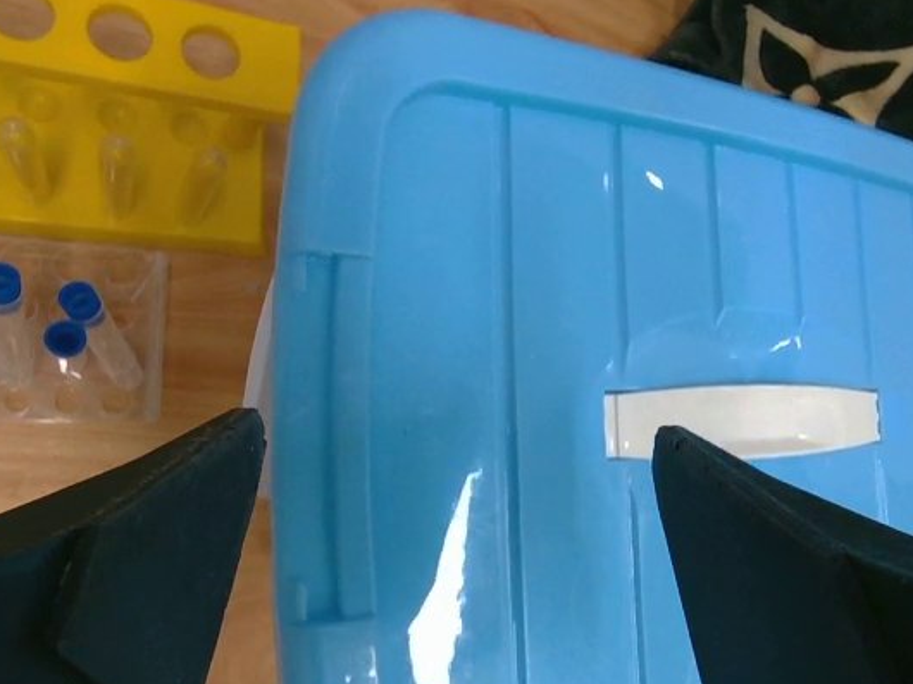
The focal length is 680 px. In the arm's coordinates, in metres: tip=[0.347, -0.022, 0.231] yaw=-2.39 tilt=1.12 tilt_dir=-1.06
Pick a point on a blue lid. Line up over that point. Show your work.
Blue lid: at (538, 224)
Spot straight below the gripper: (403, 439)
Error right in the image: about 0.039 m
Error up in the image: about 0.067 m
Image right, in the arm's axes = (cos(yaw), sin(yaw)) = (cos(-2.39), sin(-2.39)) = (-0.731, -0.683)
Image up, in the arm's axes = (-sin(yaw), cos(yaw)) = (0.683, -0.731)
Move = error right * image right + error up * image up = 0.039 * (-0.731, -0.683) + 0.067 * (0.683, -0.731) = (0.017, -0.076) m
New position = tip + move = (0.347, -0.022) + (0.017, -0.076) = (0.364, -0.098) m
Length of the move = sqrt(0.017^2 + (-0.076)^2) = 0.078 m
Lined up before the move (within 0.02 m)? 0.078 >= 0.02, so no
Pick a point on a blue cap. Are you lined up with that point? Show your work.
Blue cap: at (66, 340)
Spot straight below the gripper: (403, 439)
Error right in the image: about -0.090 m
Error up in the image: about 0.035 m
Image right, in the arm's axes = (cos(yaw), sin(yaw)) = (cos(-2.39), sin(-2.39)) = (-0.731, -0.683)
Image up, in the arm's axes = (-sin(yaw), cos(yaw)) = (0.683, -0.731)
Move = error right * image right + error up * image up = -0.090 * (-0.731, -0.683) + 0.035 * (0.683, -0.731) = (0.090, 0.036) m
New position = tip + move = (0.347, -0.022) + (0.090, 0.036) = (0.437, 0.014) m
Length of the move = sqrt(0.090^2 + 0.036^2) = 0.097 m
Lined up (within 0.02 m)? 0.097 >= 0.02, so no
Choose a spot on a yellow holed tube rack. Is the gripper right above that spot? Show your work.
Yellow holed tube rack: at (74, 104)
Spot straight below the gripper: (403, 439)
Error right in the image: about -0.105 m
Error up in the image: about 0.156 m
Image right, in the arm's axes = (cos(yaw), sin(yaw)) = (cos(-2.39), sin(-2.39)) = (-0.731, -0.683)
Image up, in the arm's axes = (-sin(yaw), cos(yaw)) = (0.683, -0.731)
Move = error right * image right + error up * image up = -0.105 * (-0.731, -0.683) + 0.156 * (0.683, -0.731) = (0.183, -0.042) m
New position = tip + move = (0.347, -0.022) + (0.183, -0.042) = (0.530, -0.064) m
Length of the move = sqrt(0.183^2 + (-0.042)^2) = 0.188 m
Lined up (within 0.02 m)? 0.188 >= 0.02, so no
